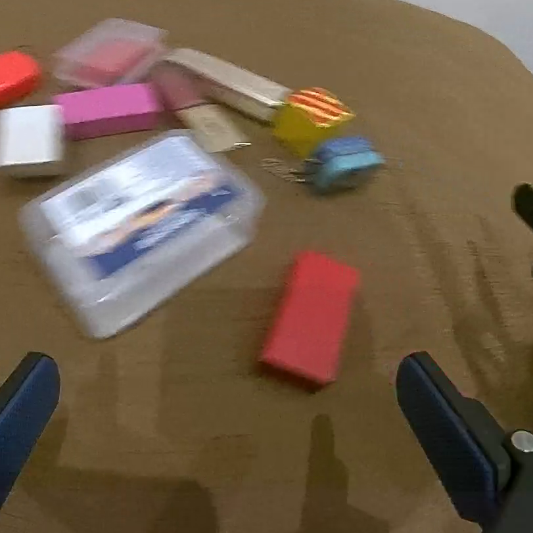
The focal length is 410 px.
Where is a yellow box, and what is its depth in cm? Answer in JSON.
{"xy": [313, 117], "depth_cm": 22.8}
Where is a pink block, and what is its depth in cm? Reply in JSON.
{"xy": [123, 108], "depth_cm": 21.9}
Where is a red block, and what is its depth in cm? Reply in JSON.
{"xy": [302, 345], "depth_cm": 15.9}
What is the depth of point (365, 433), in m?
0.15
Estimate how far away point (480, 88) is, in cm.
37.2
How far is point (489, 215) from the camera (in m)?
0.25
